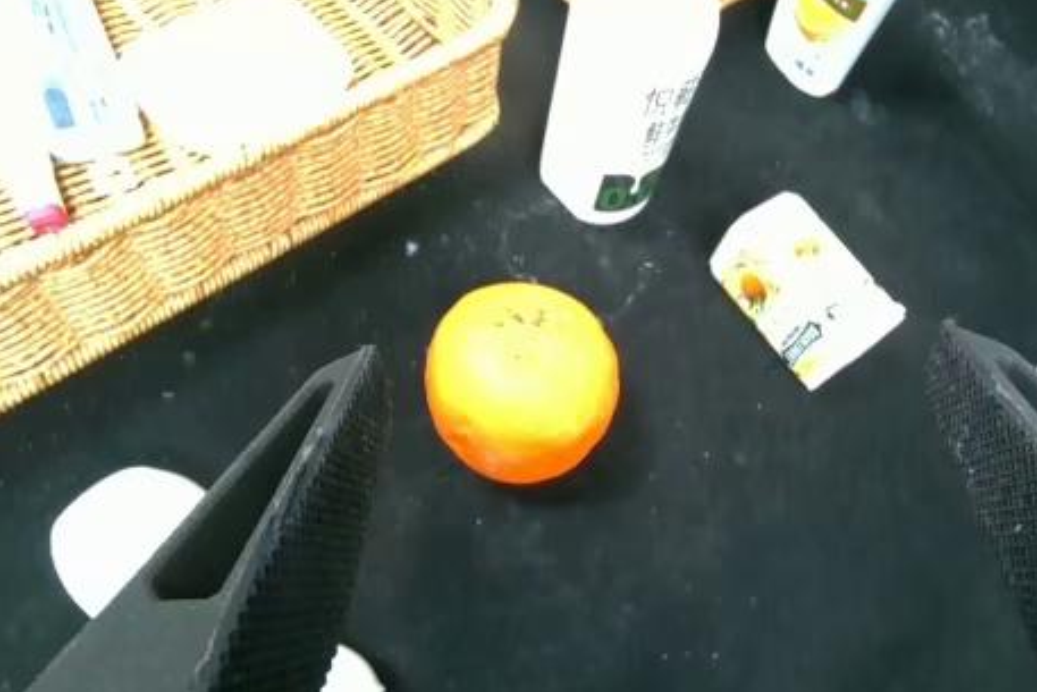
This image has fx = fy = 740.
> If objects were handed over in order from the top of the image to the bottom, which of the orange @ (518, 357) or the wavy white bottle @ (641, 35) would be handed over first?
The wavy white bottle
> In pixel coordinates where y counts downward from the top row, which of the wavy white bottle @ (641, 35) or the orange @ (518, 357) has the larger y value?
The orange
